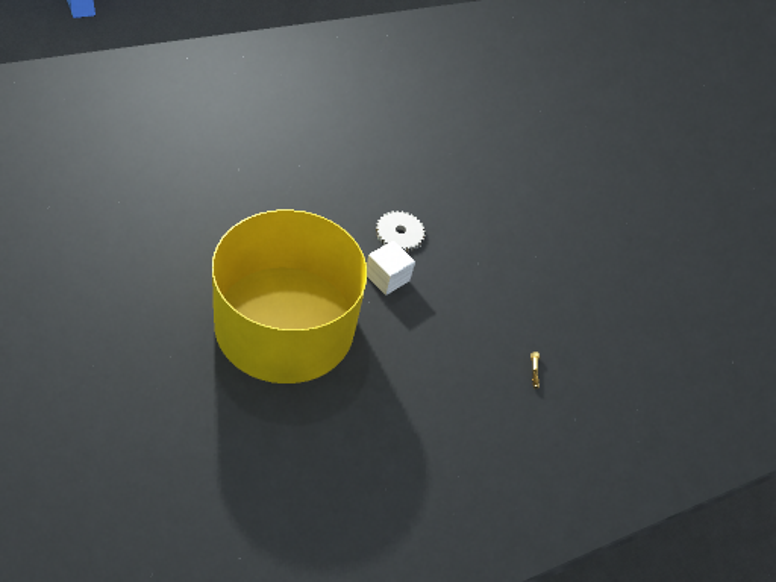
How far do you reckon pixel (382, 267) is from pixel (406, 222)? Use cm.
10.8

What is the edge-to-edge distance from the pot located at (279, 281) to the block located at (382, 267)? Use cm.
3.9

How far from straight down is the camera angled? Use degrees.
38

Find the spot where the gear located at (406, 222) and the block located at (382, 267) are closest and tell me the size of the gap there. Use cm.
1.6

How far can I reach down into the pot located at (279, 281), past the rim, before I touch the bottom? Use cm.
9.4

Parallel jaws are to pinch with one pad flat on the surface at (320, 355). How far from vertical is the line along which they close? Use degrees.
89

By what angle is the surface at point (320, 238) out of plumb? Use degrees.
0

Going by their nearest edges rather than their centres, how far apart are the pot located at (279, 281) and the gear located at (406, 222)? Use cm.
8.8

